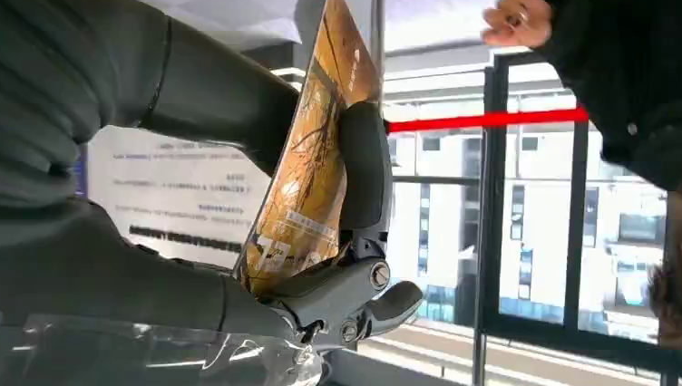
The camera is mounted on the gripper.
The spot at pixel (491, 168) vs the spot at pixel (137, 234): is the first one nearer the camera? Yes.
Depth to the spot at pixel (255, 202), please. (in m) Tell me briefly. Estimated at 3.50 m.
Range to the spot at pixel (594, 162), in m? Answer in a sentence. Its depth is about 3.05 m.
